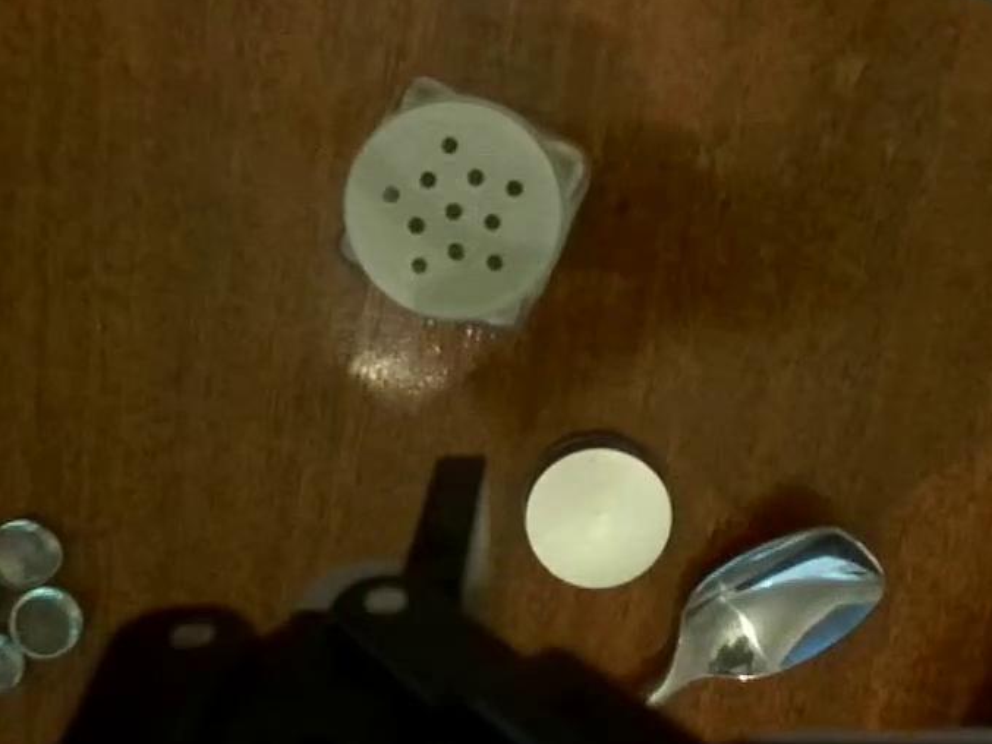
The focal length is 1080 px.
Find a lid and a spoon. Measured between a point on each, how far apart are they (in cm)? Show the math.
Lid: pixel (598, 519), depth ≈ 30.3 cm
Spoon: pixel (787, 602), depth ≈ 29.9 cm
Offset across the image ≈ 5.7 cm
Depth offset = 30.3 - 29.9 = 0.4 cm
Straight-line distance = √(offset across the image² + depth offset²) = √(5.7² + 0.4²) = 5.7 cm
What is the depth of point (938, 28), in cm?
28.9
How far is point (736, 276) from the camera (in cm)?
30.2
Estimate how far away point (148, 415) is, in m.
0.302
